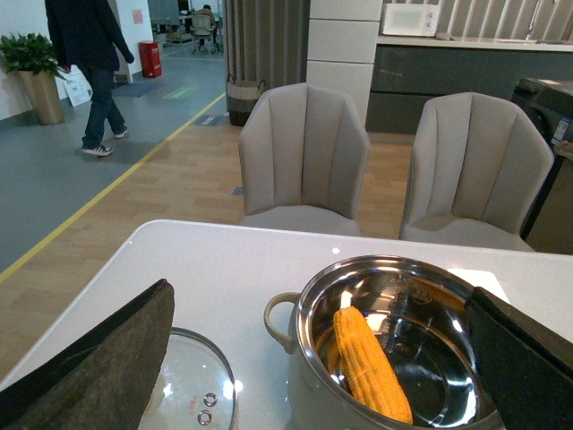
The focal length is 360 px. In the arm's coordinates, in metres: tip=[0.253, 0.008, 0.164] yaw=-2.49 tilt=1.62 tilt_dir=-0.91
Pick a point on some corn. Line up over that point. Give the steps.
Corn: pixel (372, 381)
Going straight down, the gripper lands: below the picture
Offset right in the picture: about 0.087 m
Offset up in the picture: about 0.169 m
Picture right, in the arm's axes = (cos(yaw), sin(yaw)) = (cos(-2.49), sin(-2.49)) = (-0.795, -0.606)
Picture up, in the arm's axes = (-sin(yaw), cos(yaw)) = (0.606, -0.795)
Move = offset right * picture right + offset up * picture up = 0.087 * (-0.795, -0.606) + 0.169 * (0.606, -0.795) = (0.033, -0.187) m
Goal = tip + move = (0.253, 0.008) + (0.033, -0.187) = (0.286, -0.179) m
Distance to move = sqrt(0.033^2 + (-0.187)^2) = 0.190 m
Lined up before the move (within 0.02 m)? 0.190 >= 0.02, so no
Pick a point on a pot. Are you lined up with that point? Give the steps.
Pot: pixel (413, 300)
Going straight down, the gripper lands: below the picture
Offset right in the picture: about 0.163 m
Offset up in the picture: about 0.286 m
Picture right, in the arm's axes = (cos(yaw), sin(yaw)) = (cos(-2.49), sin(-2.49)) = (-0.795, -0.606)
Picture up, in the arm's axes = (-sin(yaw), cos(yaw)) = (0.606, -0.795)
Move = offset right * picture right + offset up * picture up = 0.163 * (-0.795, -0.606) + 0.286 * (0.606, -0.795) = (0.044, -0.326) m
Goal = tip + move = (0.253, 0.008) + (0.044, -0.326) = (0.297, -0.318) m
Distance to move = sqrt(0.044^2 + (-0.326)^2) = 0.329 m
Lined up (within 0.02 m)? 0.329 >= 0.02, so no
